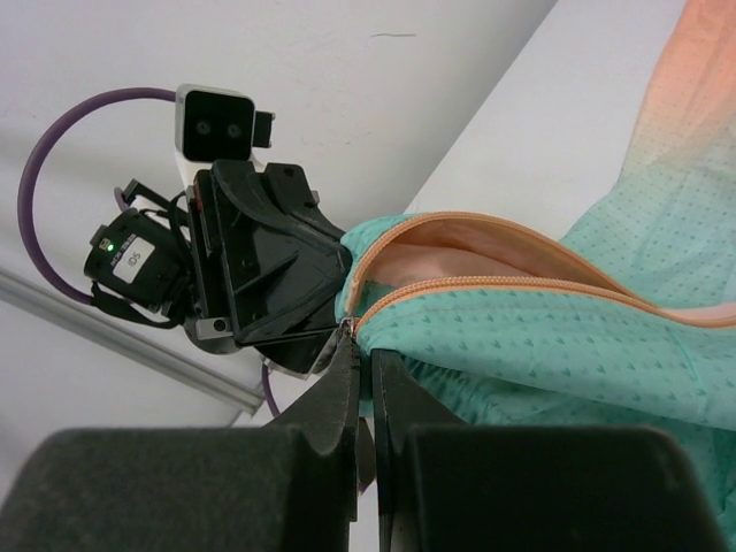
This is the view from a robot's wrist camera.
- lens-to-spot at (58, 244) distance: 29.4 in
- depth to the spot at (611, 169): 15.7 in
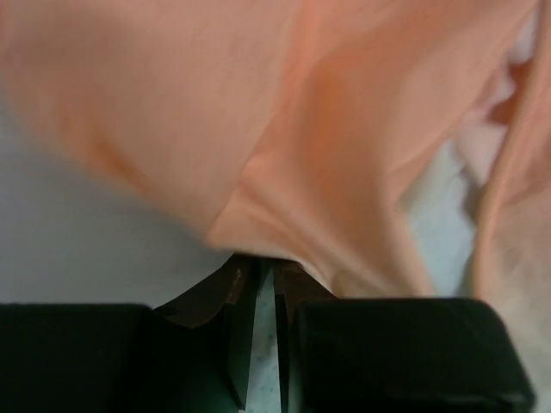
- lens-to-spot at (295, 208) distance: 6.2 in
- depth to the spot at (336, 217): 6.5 in
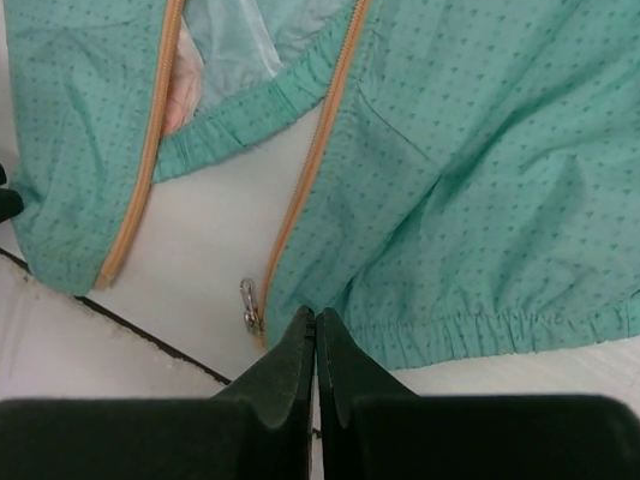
- lens-to-spot at (124, 82) distance: 9.0 in
- depth to the spot at (604, 348): 8.0 in
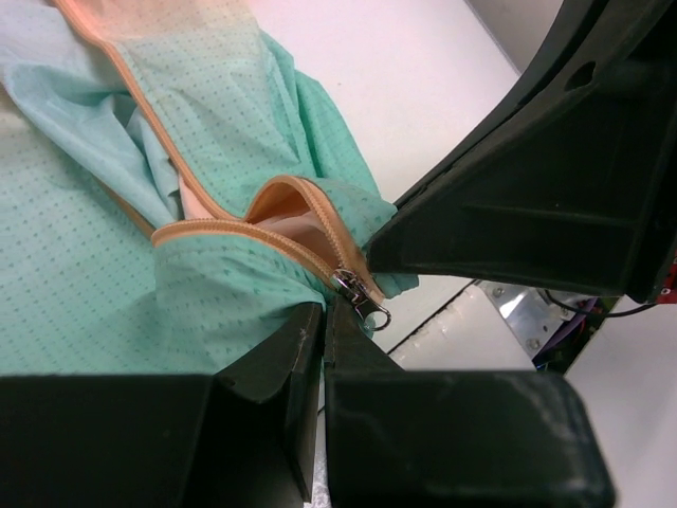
- lens-to-spot at (640, 248) distance: 4.9 in
- depth to the spot at (303, 283): 5.7 in
